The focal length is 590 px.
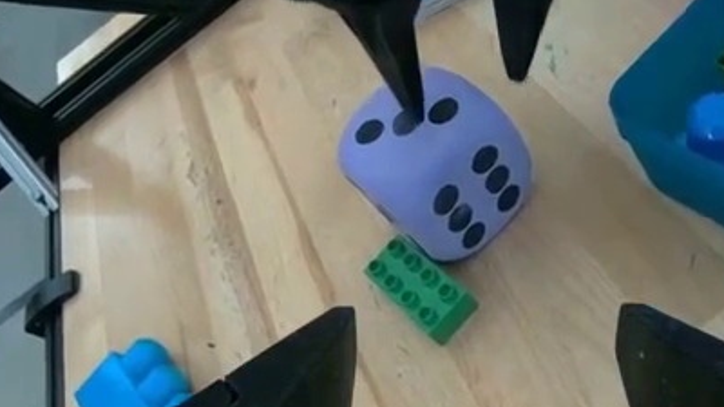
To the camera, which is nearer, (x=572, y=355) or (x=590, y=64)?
(x=572, y=355)

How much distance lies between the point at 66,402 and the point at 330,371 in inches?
17.60

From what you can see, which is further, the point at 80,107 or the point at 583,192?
the point at 80,107

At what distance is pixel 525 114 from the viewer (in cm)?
37.0

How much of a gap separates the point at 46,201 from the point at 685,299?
596 mm

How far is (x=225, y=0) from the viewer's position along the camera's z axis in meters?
0.656

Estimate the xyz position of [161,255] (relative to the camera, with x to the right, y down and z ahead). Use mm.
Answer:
(-159, 43, 489)

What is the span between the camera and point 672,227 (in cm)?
28.2

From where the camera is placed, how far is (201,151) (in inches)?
21.32

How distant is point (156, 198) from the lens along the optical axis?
538mm

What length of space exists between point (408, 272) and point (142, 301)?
0.246m

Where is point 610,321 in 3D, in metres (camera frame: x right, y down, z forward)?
(0.123, 0.058, 0.274)

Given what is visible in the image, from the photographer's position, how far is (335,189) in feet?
1.395

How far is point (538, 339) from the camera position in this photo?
0.948 feet

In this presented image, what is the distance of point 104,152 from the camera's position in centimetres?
63.4

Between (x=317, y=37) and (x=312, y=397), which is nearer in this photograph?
(x=312, y=397)

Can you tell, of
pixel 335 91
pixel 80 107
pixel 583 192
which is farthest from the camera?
pixel 80 107

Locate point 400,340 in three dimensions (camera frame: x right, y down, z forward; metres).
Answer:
(0.023, 0.079, 0.331)

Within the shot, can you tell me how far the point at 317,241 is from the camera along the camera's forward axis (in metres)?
0.408

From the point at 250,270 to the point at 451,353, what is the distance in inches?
6.91

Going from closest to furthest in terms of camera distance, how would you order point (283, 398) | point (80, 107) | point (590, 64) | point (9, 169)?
1. point (283, 398)
2. point (590, 64)
3. point (9, 169)
4. point (80, 107)

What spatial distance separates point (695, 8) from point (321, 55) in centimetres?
32.3

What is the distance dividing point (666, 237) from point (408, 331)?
149mm
